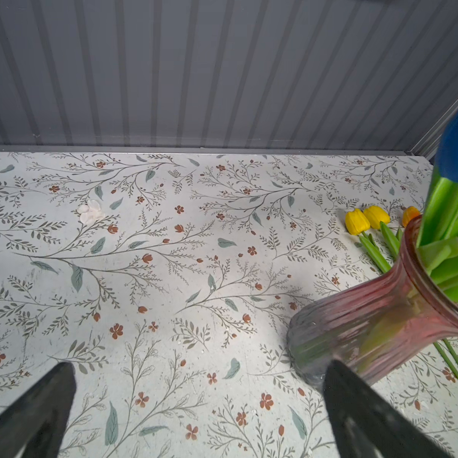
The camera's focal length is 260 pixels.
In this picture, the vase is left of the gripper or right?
right

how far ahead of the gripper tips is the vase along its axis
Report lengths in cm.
10.6

